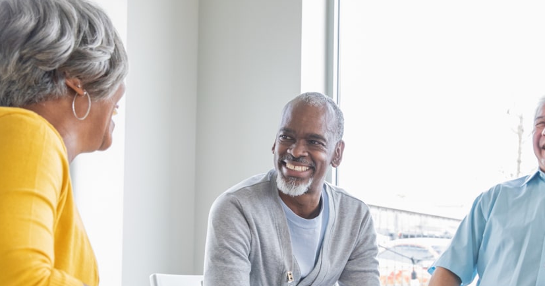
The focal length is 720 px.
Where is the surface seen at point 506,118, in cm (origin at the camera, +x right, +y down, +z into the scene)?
(111, -12, 335)

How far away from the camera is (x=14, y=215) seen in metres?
1.25

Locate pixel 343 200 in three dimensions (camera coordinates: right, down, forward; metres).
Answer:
(0.27, 0.22, 2.70)

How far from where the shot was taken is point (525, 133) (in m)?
3.29

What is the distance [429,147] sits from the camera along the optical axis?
3571 mm

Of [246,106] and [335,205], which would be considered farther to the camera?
[246,106]

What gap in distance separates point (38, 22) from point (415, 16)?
2.52 m

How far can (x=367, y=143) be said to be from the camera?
3.78 metres

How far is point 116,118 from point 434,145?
1593 mm

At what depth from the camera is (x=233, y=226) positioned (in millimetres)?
2371

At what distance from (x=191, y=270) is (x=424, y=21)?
183 centimetres

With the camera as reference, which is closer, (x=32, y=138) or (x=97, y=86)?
(x=32, y=138)

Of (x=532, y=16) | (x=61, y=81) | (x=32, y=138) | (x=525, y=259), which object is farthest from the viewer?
(x=532, y=16)

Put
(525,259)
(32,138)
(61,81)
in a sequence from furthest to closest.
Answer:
(525,259), (61,81), (32,138)

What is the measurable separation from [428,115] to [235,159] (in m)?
1.04

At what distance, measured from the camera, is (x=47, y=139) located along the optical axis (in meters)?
1.37

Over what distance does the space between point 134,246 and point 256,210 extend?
4.51 feet

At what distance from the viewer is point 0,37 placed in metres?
1.51

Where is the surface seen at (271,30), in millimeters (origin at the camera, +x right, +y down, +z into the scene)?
(-2, -590, 3779)

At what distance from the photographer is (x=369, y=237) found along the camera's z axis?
266 cm

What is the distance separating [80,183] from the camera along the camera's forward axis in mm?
3719

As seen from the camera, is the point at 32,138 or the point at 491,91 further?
the point at 491,91

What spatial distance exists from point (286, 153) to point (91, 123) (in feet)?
3.26
